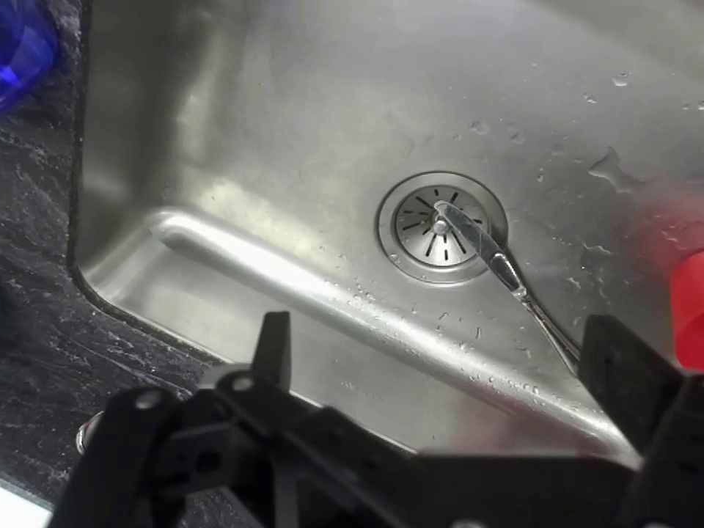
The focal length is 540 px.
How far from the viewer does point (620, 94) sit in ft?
1.26

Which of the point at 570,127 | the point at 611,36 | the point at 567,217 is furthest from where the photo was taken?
the point at 567,217

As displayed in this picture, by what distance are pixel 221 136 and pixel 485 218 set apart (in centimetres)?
24.7

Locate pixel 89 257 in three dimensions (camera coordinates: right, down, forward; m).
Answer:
(-0.223, -0.005, 0.452)

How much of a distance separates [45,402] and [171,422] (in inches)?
18.47

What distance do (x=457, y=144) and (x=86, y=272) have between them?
0.33 metres

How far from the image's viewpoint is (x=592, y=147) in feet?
1.35

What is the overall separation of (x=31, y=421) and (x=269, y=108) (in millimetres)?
349

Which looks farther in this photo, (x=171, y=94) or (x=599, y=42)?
(x=171, y=94)

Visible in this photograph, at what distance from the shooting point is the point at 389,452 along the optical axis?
0.283 feet

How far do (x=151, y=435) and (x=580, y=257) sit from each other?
43.4 cm

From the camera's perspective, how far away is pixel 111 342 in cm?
46.2

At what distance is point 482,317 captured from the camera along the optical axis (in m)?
0.52

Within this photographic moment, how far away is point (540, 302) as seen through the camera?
1.631 feet

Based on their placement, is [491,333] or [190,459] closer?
[190,459]

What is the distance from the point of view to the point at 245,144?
48.7 cm

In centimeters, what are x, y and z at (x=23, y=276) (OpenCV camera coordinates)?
(-27.6, 1.0, 44.6)

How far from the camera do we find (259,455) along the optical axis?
0.347 feet

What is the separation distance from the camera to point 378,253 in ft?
1.69

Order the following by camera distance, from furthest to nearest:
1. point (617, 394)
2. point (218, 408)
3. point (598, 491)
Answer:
point (617, 394), point (218, 408), point (598, 491)

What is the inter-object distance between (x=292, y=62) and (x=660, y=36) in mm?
263

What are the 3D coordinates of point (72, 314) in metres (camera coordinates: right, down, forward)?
(-0.239, 0.044, 0.456)

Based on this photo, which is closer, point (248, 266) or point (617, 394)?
point (617, 394)
